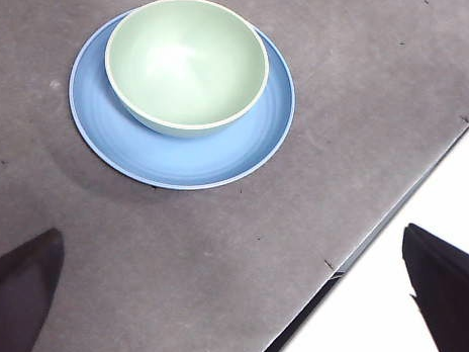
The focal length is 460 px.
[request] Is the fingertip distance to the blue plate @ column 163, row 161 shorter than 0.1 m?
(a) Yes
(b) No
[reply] (b)
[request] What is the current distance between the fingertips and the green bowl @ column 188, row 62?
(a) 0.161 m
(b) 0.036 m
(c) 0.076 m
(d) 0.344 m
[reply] (d)
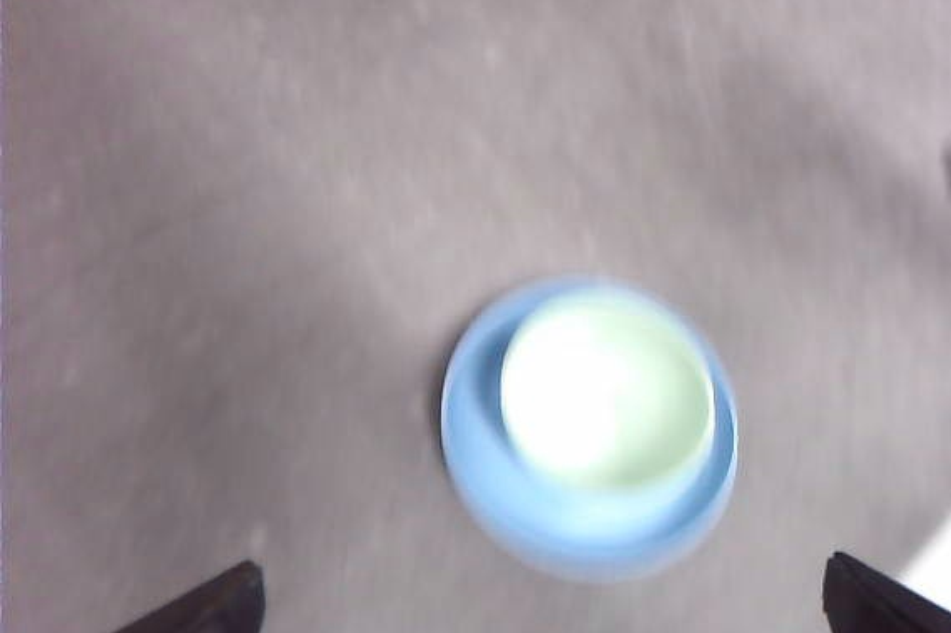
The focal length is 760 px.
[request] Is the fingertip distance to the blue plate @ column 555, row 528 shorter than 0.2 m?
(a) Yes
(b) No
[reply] (b)
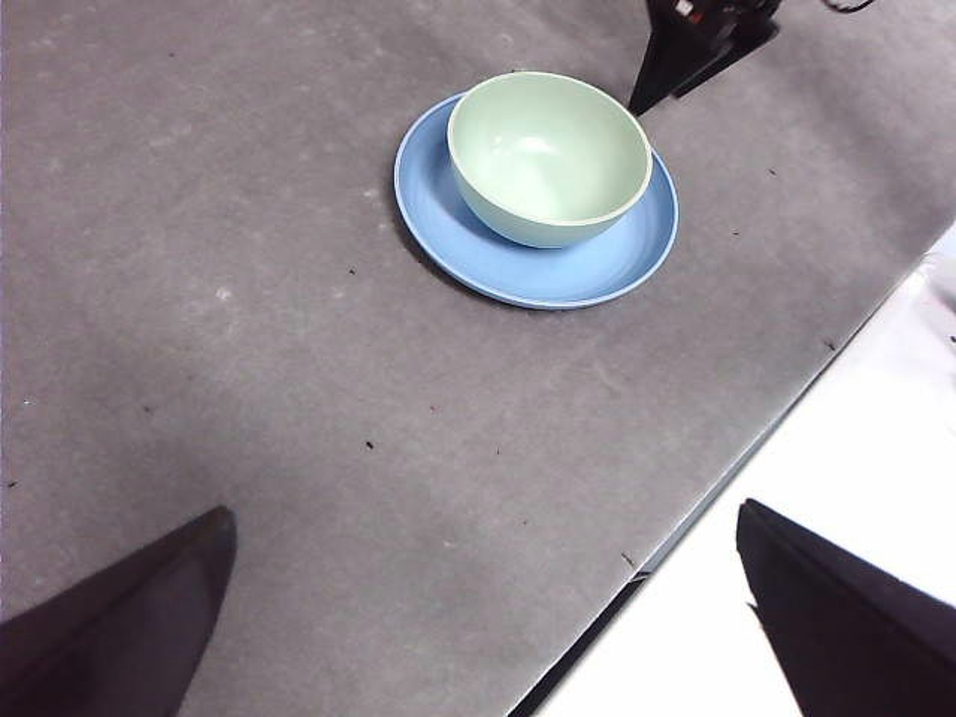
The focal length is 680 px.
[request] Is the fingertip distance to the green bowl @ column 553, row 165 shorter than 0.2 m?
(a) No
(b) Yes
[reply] (a)
